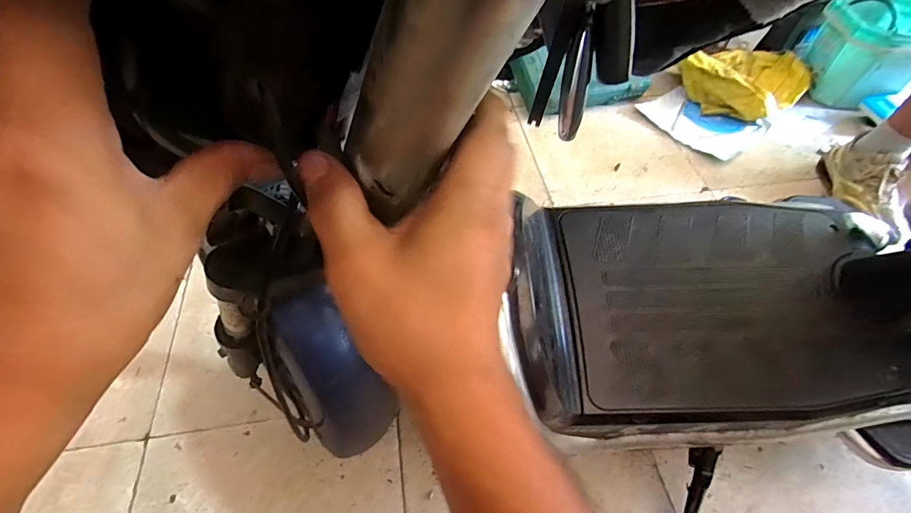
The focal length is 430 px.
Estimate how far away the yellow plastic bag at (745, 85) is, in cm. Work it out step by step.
Opposite edges: (681, 82), (811, 82)
True span ~ 38.1 cm
Apparent span = 811 - 681 = 130 px
Distance = focal length * true span / apparent span = 430 * 38.1 / 130 = 126.0 cm
